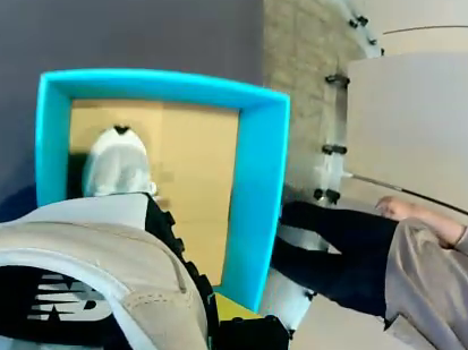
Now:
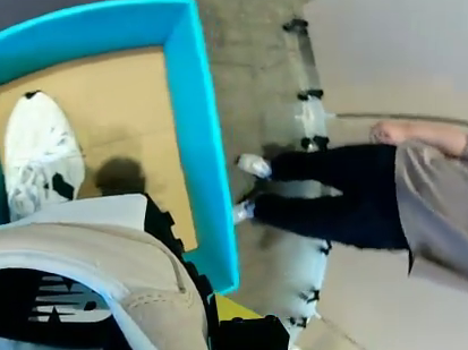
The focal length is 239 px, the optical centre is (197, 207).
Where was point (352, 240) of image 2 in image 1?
[337, 298]
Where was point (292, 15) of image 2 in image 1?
[337, 68]
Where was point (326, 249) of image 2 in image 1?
[311, 295]
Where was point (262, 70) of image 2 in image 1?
[299, 117]
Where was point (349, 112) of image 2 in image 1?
[365, 176]
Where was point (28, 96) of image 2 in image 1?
[119, 131]
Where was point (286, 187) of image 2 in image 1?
[289, 232]
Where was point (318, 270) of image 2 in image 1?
[299, 311]
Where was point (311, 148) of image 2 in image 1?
[322, 201]
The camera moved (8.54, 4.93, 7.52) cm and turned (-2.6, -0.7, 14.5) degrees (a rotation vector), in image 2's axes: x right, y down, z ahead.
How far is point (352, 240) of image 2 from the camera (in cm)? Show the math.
In image 1: (337, 298)
Lens distortion: too large to triangulate
Estimated depth ≈ 65.8 cm
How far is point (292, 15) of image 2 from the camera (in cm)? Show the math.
In image 1: (337, 68)
Lens distortion: too large to triangulate
Estimated depth ≈ 116.8 cm
